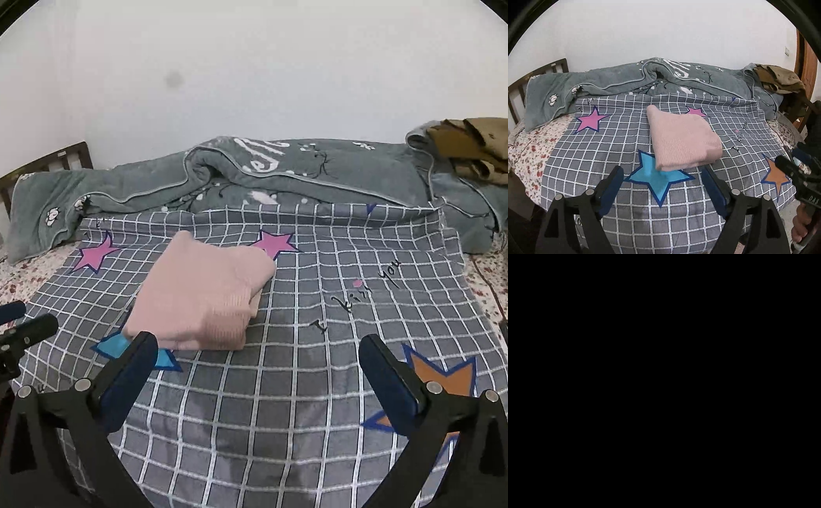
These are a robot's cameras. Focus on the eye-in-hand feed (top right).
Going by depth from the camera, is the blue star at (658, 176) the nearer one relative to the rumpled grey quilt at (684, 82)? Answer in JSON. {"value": true}
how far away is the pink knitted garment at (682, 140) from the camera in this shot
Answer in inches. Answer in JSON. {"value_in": 12.1}
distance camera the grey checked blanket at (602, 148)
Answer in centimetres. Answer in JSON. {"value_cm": 34.4}
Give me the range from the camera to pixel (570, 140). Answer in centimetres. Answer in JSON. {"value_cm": 36.0}
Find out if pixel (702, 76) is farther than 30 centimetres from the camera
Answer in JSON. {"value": true}
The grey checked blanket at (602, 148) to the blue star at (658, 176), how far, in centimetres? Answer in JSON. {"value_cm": 19.9}
